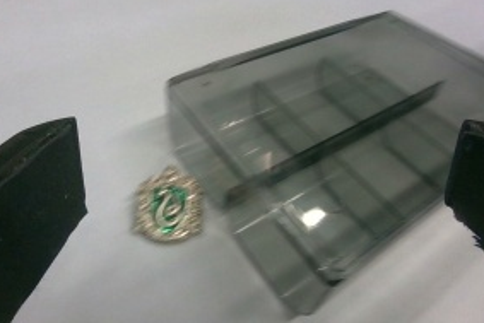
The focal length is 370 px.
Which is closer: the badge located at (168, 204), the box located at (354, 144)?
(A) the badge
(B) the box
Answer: A
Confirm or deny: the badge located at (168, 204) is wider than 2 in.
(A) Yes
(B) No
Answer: B
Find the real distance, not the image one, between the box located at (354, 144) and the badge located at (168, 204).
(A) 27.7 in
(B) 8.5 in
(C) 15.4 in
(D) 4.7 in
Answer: D
